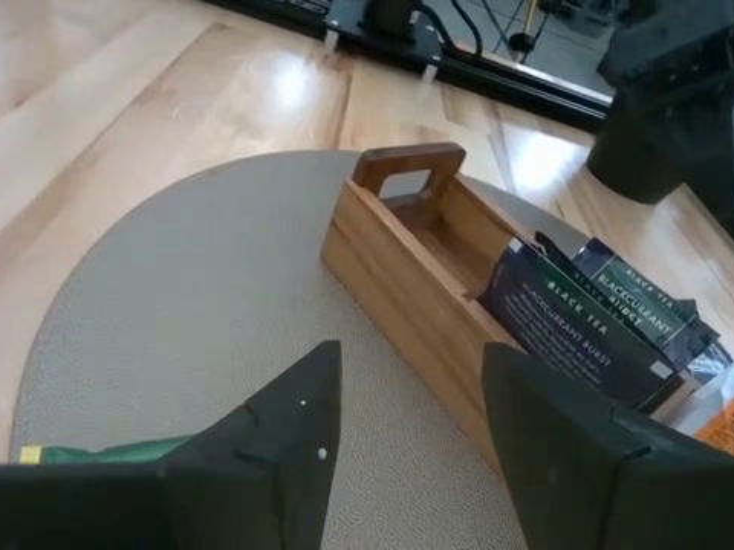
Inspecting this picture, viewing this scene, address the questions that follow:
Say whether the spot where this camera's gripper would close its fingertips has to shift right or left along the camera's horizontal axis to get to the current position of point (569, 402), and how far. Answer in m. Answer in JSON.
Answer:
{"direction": "right", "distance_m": 0.020}

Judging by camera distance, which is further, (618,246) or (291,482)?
(618,246)

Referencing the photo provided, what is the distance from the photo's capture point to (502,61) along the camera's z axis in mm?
610

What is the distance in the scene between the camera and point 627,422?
6.9cm

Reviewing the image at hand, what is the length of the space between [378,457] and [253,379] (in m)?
0.058

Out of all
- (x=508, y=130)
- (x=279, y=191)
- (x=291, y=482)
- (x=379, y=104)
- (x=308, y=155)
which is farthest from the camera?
(x=508, y=130)

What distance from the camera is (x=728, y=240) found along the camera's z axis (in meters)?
0.460

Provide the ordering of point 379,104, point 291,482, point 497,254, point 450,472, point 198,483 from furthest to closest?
point 379,104, point 497,254, point 450,472, point 291,482, point 198,483

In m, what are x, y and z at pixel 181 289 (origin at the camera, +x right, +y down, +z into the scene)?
(-0.082, 0.006, 0.220)

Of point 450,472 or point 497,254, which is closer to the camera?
point 450,472

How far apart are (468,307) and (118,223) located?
0.168m

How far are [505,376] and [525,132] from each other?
461mm

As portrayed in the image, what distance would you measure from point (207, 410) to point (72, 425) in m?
0.043

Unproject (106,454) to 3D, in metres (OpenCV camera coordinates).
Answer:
(-0.083, 0.057, 0.157)

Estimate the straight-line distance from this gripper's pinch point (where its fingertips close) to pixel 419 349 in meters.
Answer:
0.113

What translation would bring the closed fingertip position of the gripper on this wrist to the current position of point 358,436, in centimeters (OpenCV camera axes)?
(-1.5, 4.4, 8.4)

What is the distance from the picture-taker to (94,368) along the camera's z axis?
0.594 feet

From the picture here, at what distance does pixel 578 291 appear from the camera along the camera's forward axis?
164 millimetres

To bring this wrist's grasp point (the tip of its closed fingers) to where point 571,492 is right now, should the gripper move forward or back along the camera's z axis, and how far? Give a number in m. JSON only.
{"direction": "back", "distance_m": 0.038}

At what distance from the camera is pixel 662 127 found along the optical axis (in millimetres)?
279

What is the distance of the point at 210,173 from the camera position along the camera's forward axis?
289 mm

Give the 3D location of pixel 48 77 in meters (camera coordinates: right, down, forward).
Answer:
(-0.201, -0.125, 0.313)

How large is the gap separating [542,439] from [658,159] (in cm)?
43.7

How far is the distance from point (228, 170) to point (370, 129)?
144 mm

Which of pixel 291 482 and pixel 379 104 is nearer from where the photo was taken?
pixel 291 482

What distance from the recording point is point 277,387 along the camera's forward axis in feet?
0.262

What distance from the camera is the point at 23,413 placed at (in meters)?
0.162
